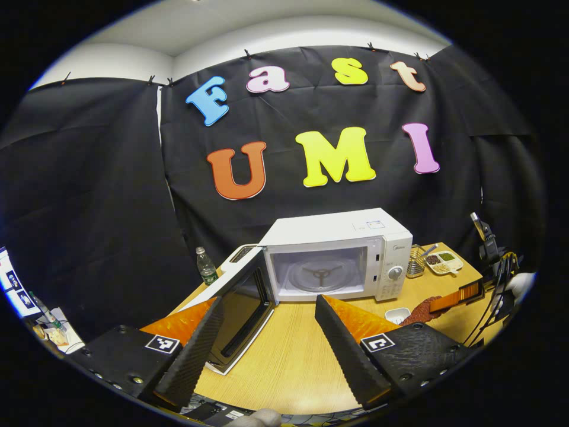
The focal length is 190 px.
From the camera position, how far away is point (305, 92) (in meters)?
0.76

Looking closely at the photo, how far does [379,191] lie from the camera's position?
81.4 cm

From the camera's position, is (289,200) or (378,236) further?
(289,200)

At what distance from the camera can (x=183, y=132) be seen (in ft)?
2.74

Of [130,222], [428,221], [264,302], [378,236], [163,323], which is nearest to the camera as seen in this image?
[163,323]

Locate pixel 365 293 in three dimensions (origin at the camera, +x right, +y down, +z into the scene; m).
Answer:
(0.241, 0.262, 0.470)

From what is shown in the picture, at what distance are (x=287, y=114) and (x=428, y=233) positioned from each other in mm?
988

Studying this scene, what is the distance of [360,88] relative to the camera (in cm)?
71.2

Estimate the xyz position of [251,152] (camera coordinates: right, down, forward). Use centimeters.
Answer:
(-15.3, -33.1, 84.5)

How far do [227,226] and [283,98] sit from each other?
781 millimetres

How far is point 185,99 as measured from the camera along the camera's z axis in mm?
790

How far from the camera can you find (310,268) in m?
0.64

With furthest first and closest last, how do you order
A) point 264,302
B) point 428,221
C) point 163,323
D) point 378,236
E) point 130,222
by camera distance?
1. point 428,221
2. point 130,222
3. point 264,302
4. point 378,236
5. point 163,323

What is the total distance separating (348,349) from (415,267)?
2.023 ft

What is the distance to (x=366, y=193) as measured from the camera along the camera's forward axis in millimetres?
829

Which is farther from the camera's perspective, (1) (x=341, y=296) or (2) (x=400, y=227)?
(1) (x=341, y=296)

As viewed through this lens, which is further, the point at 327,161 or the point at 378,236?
the point at 327,161

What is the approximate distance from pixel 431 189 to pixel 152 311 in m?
1.63

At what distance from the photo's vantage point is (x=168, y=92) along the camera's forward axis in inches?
30.36

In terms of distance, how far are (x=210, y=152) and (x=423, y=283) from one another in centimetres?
110.7

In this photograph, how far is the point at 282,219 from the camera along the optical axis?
2.320 feet

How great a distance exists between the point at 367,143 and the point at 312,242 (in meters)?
0.66

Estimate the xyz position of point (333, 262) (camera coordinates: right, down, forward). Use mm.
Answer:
(180, 201, 655)
